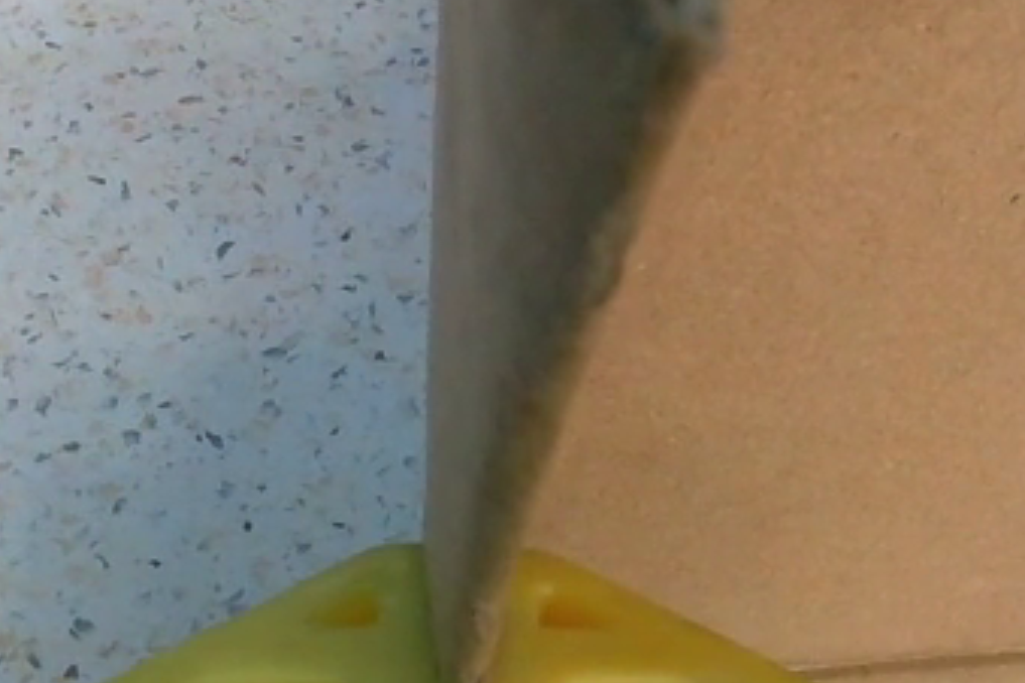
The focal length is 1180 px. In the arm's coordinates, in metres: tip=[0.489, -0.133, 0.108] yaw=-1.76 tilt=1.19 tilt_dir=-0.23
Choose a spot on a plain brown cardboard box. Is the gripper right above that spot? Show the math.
Plain brown cardboard box: at (993, 225)
Where the gripper would land: (460, 623)
Error right in the picture ≈ 0.052 m
Error up in the picture ≈ 0.040 m
Picture right, in the arm's axes = (cos(yaw), sin(yaw)) = (cos(-1.76), sin(-1.76)) = (-0.188, -0.982)
Picture up, in the arm's axes = (-sin(yaw), cos(yaw)) = (0.982, -0.188)
Move = error right × picture right + error up × picture up = 0.052 × (-0.188, -0.982) + 0.040 × (0.982, -0.188) = (0.030, -0.059) m
New position = tip + move = (0.489, -0.133) + (0.030, -0.059) = (0.519, -0.192) m
Length of the move = √(0.030² + (-0.059)²) = 0.066 m
Lined up (within 0.02 m)? 0.066 ≥ 0.02, so no
